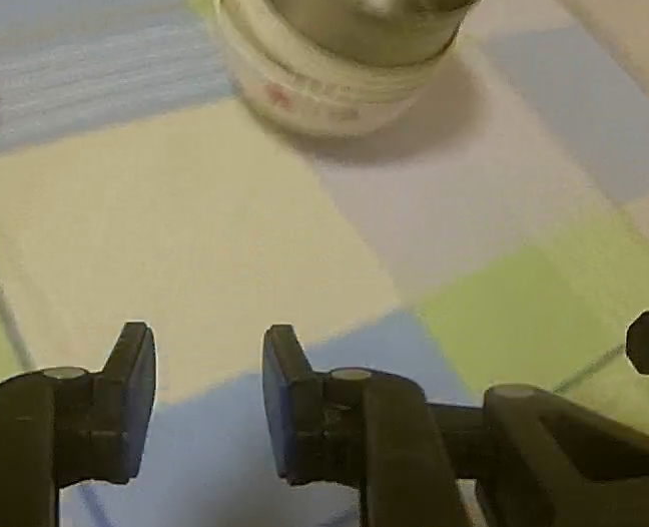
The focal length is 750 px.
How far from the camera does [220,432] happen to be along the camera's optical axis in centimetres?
30.6

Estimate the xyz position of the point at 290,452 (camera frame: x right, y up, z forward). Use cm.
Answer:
(-0.4, -2.7, 10.5)

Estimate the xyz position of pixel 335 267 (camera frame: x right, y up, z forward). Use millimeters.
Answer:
(5, -2, 365)

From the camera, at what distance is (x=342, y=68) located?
0.32 m

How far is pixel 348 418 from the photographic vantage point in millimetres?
105

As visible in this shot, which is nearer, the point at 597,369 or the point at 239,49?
the point at 239,49

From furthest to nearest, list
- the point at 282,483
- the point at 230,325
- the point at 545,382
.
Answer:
1. the point at 545,382
2. the point at 230,325
3. the point at 282,483

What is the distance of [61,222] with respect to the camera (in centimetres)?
33.2

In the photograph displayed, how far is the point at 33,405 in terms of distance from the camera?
0.09m

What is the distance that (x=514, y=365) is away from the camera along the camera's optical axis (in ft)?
1.20

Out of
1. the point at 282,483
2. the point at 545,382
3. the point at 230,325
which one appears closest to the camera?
the point at 282,483

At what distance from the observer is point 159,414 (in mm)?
302

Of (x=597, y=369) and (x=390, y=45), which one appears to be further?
(x=597, y=369)

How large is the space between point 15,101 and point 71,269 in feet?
0.34

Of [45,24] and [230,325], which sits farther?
[45,24]

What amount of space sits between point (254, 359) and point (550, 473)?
0.839 feet

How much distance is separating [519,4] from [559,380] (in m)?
0.31

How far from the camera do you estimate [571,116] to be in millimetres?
483

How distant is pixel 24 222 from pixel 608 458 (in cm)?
29.9

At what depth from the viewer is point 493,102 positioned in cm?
46.6

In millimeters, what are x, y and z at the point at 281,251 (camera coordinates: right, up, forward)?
(-21, 6, 361)

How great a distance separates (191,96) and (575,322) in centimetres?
24.3

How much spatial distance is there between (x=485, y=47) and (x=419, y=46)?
0.627 ft
